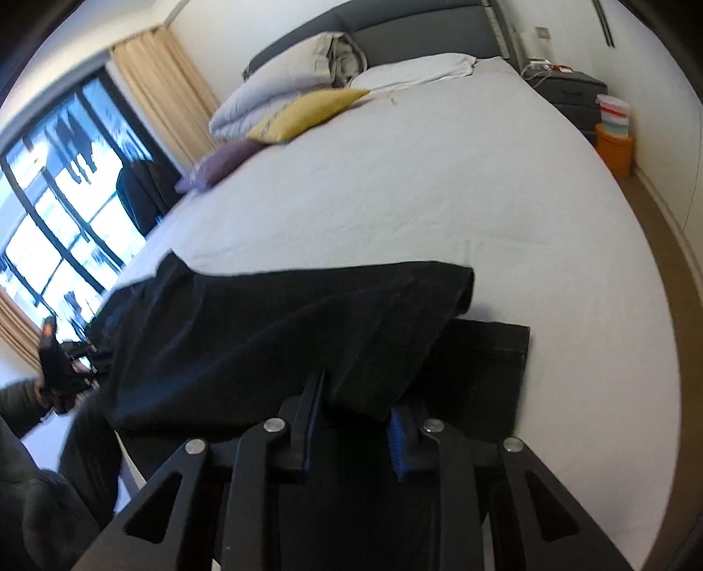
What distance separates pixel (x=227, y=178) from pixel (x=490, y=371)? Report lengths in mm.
My estimate is 1121 mm.
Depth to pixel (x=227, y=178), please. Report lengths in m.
Depth: 0.915 m.
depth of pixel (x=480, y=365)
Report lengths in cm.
About 10.1 cm from the camera.
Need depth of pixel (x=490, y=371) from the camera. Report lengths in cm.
About 9.8 cm from the camera.
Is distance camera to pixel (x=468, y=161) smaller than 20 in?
Yes
